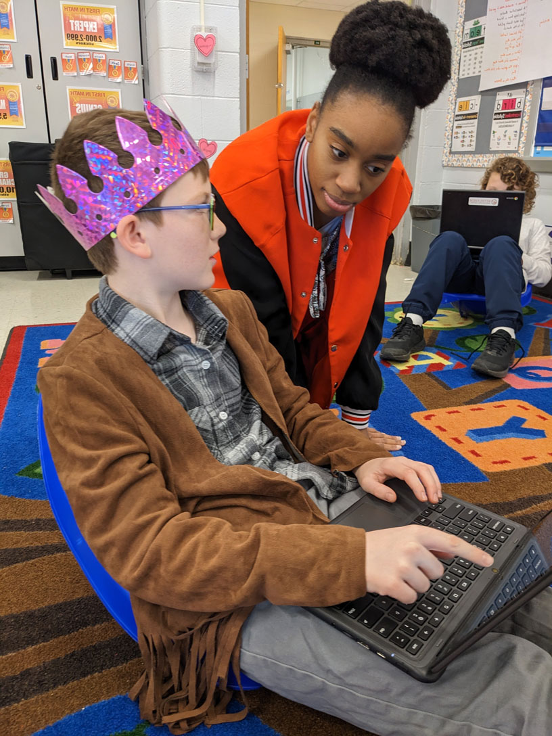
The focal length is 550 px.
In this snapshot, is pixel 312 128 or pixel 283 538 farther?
pixel 312 128

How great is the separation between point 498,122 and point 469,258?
1335 mm

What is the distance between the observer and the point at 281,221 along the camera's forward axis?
110 cm

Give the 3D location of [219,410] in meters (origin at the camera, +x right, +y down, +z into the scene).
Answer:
(-0.08, 0.06, 0.78)

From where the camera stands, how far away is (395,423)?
161 cm

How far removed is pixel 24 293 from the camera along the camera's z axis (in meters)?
2.97

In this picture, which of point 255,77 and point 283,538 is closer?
point 283,538

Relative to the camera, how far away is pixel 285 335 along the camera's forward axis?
117 cm

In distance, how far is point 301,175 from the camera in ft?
3.60

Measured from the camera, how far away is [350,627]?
612 mm

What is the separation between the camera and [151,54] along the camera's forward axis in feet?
9.83

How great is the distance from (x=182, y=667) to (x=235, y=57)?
2.87 metres

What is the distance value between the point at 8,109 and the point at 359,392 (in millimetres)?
2954

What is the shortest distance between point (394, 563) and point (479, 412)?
4.03 ft

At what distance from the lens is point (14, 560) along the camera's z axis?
1.04m

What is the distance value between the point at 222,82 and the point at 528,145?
1.70m

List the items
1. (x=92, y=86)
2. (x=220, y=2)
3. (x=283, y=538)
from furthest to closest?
(x=92, y=86)
(x=220, y=2)
(x=283, y=538)

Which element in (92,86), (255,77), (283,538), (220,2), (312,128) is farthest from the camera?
(255,77)

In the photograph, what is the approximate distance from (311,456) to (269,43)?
19.7ft

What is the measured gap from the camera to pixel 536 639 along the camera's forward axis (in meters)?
0.64

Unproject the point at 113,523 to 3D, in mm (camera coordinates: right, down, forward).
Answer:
(-180, 172, 613)

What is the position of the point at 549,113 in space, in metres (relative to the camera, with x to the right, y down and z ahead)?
(1.43, -1.33, 2.90)

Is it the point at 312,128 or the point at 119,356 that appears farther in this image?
the point at 312,128
